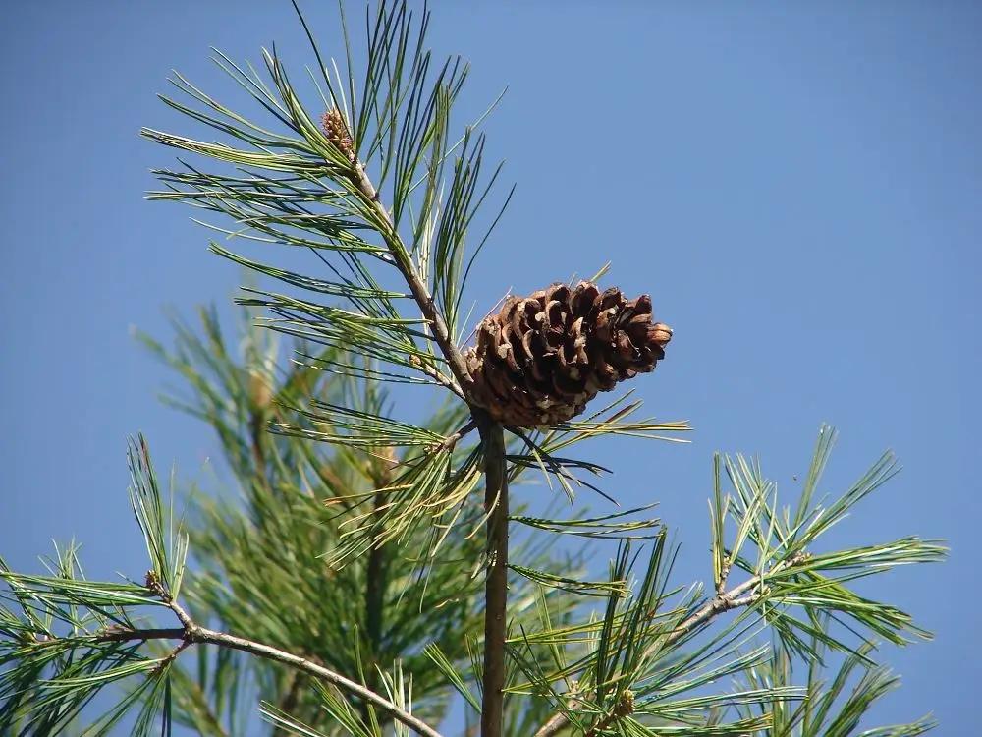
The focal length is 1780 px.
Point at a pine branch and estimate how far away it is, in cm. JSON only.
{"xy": [414, 281], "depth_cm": 87.8}
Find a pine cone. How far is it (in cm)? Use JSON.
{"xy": [561, 352], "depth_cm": 83.4}
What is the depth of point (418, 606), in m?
1.165
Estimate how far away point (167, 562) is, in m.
0.891
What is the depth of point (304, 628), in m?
1.178
